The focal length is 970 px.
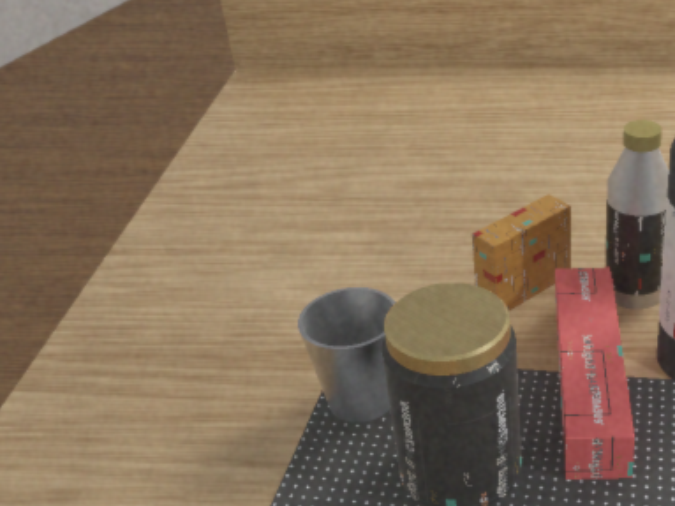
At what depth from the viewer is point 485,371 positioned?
1.915 feet

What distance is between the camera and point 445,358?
0.574m

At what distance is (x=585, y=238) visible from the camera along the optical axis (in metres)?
0.899

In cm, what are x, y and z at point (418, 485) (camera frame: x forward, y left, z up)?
(64.4, -5.3, -15.4)

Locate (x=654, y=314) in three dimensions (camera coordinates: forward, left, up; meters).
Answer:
(0.792, -0.266, -0.052)

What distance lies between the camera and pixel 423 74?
4.113 ft

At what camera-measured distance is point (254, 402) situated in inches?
30.57

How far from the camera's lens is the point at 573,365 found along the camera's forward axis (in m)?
0.693

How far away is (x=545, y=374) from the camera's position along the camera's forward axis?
0.749 m

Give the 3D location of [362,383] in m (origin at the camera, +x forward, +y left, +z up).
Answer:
(0.709, -0.018, -0.094)

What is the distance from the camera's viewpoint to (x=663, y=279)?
69.5cm

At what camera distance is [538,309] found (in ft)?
2.694
